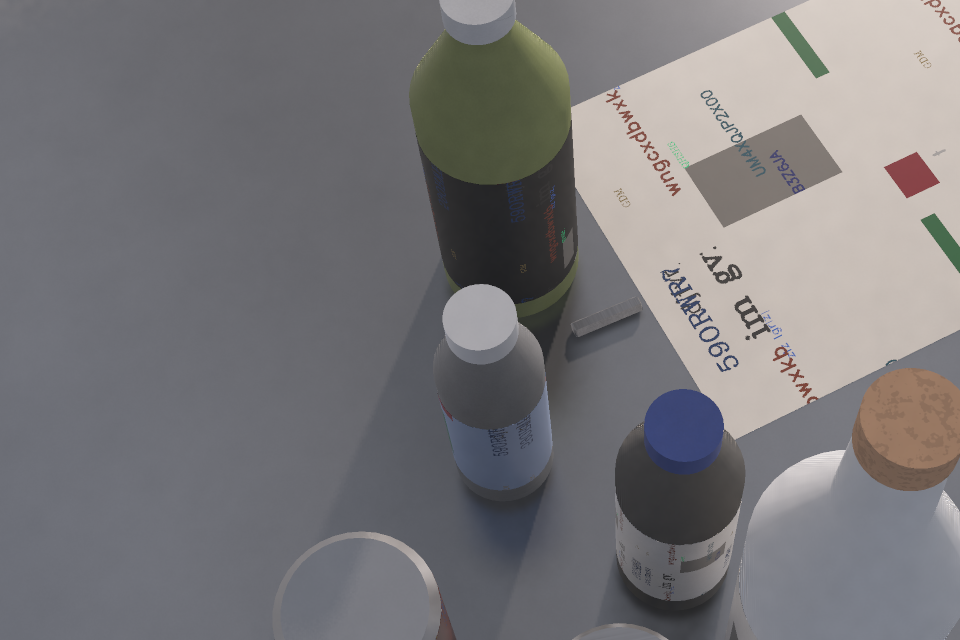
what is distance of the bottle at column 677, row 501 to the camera 23.9 inches
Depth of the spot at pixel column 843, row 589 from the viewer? 19.3 inches
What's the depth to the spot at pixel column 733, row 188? 32.0 inches
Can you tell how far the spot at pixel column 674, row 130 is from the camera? 32.7 inches
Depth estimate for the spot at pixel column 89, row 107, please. 34.3 inches
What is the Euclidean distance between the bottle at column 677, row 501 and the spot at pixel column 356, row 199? 11.7 inches
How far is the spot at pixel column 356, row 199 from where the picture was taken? 32.6 inches
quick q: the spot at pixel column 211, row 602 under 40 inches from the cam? yes
